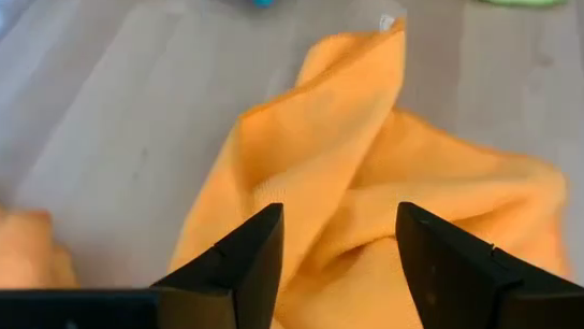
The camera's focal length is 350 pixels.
Tell me the distance from the camera to the point at (190, 154). Measure in m. The picture puts the point at (190, 154) at a depth of 0.245 m.
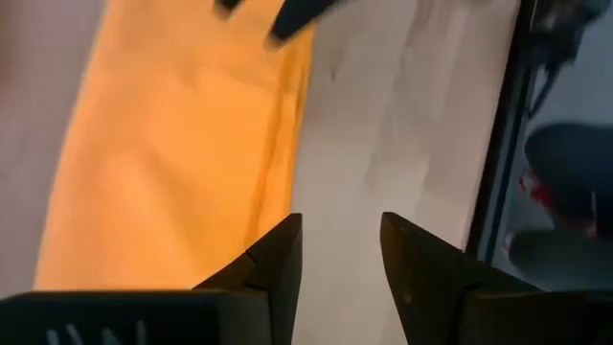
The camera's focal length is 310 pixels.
Tell me the distance from the camera to the point at (309, 315). Measure in m. The picture puts the point at (309, 315) at a depth of 0.216 m.
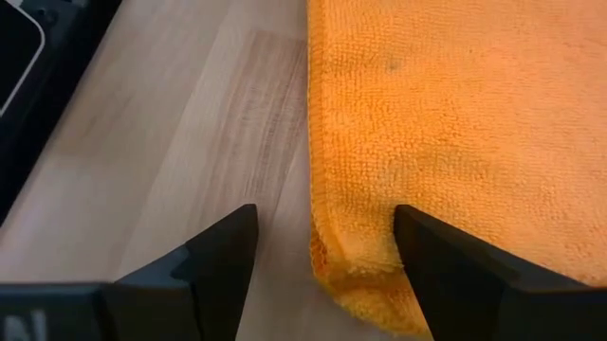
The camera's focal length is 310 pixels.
Tell me the distance from the camera to the point at (265, 147). Measure in m. The picture puts the point at (265, 147) at a depth of 0.110 m.
